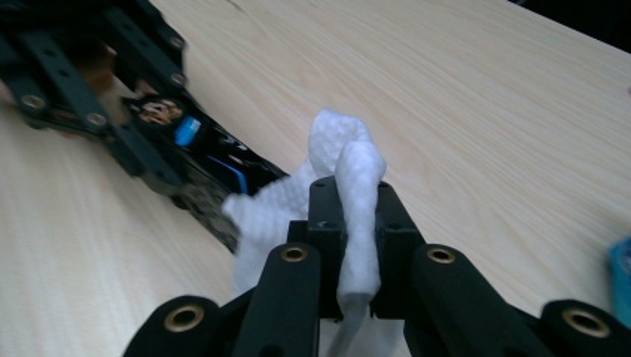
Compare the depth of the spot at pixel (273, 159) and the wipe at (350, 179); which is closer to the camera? the wipe at (350, 179)
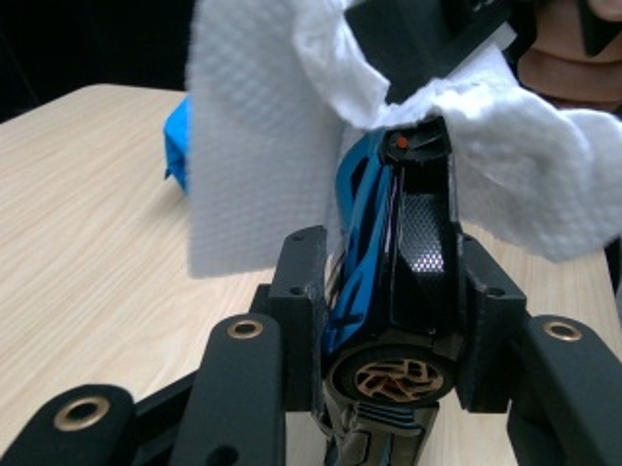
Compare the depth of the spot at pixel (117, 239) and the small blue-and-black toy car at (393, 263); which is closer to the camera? the small blue-and-black toy car at (393, 263)
